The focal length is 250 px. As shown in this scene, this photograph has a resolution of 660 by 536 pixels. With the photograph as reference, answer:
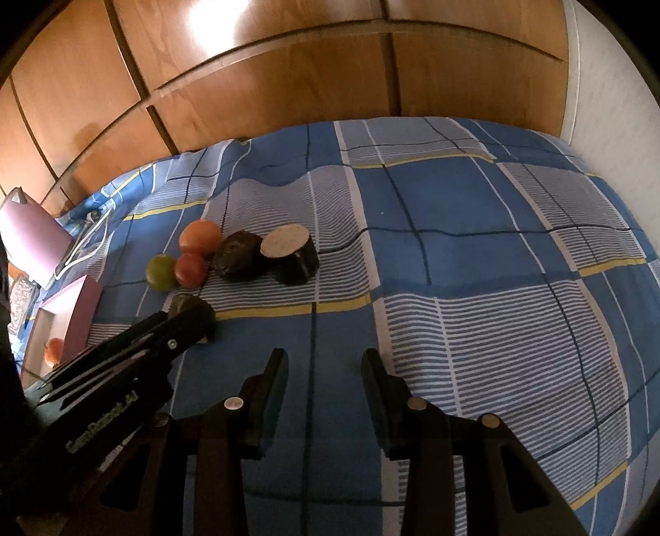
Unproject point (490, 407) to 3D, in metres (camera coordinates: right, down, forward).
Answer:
(0.081, 0.058, 0.095)

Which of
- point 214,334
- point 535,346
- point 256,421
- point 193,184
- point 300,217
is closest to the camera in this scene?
point 256,421

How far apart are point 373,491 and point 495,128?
0.433 m

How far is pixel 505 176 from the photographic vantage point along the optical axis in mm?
189

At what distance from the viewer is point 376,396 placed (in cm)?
8.6

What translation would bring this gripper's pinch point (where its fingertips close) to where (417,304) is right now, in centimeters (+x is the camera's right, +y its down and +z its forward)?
(4.9, -2.8, 0.1)

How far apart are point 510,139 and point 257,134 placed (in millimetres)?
383

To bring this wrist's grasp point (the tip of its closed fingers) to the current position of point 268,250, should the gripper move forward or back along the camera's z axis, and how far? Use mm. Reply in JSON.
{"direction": "forward", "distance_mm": 27}

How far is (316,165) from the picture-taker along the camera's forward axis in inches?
9.61

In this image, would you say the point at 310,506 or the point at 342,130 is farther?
the point at 342,130

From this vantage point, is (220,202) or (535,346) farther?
(220,202)

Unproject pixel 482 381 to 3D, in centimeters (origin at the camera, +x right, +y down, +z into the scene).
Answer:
(8.0, 4.7, 10.4)

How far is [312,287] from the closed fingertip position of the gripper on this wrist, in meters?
0.050

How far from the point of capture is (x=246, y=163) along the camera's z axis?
10.67 inches

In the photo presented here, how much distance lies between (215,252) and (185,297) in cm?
4.8

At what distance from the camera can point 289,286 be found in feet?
0.549

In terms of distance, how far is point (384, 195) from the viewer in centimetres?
19.0

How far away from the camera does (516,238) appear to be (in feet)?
0.490

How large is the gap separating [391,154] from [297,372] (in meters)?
0.231

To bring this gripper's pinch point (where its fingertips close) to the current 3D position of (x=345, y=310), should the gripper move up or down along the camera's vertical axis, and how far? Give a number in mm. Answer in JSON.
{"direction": "up", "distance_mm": 24}

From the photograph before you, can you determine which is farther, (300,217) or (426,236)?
(300,217)

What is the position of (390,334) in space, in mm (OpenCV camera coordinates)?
(33, 24, 124)

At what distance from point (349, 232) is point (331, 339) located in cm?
7.6

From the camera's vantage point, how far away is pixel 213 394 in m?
0.131

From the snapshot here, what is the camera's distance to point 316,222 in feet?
0.642

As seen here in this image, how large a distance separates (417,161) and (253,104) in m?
0.269

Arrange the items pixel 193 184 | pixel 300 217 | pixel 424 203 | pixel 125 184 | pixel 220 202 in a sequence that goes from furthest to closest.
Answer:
pixel 125 184
pixel 193 184
pixel 220 202
pixel 300 217
pixel 424 203
